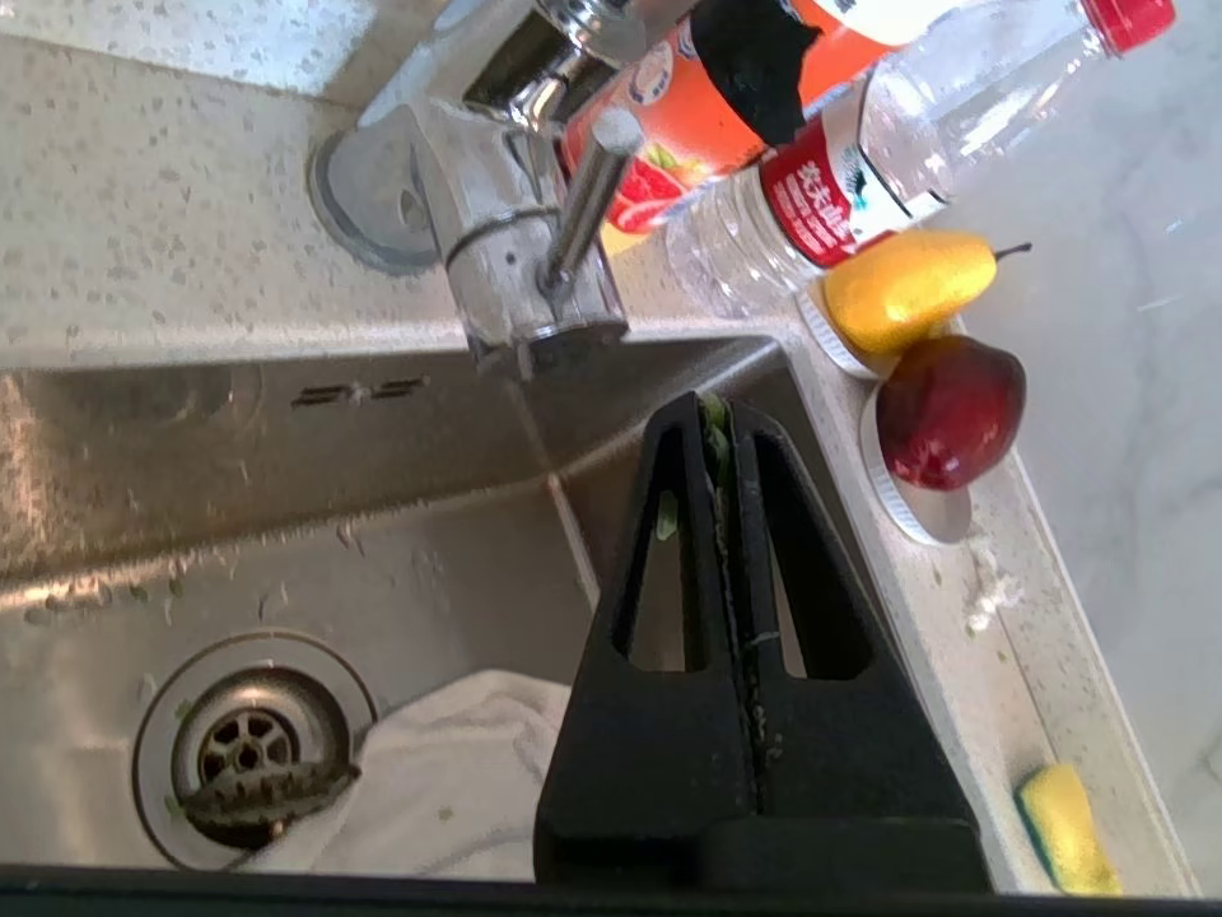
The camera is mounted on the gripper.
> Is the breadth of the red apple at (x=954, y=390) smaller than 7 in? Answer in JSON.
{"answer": true}
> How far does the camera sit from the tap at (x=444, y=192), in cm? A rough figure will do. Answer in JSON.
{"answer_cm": 23}
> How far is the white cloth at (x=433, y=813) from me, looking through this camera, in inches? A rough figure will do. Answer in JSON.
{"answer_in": 18}
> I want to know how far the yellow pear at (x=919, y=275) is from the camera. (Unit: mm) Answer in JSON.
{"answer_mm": 463}
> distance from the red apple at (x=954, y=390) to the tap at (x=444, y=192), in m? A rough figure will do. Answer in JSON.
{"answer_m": 0.32}
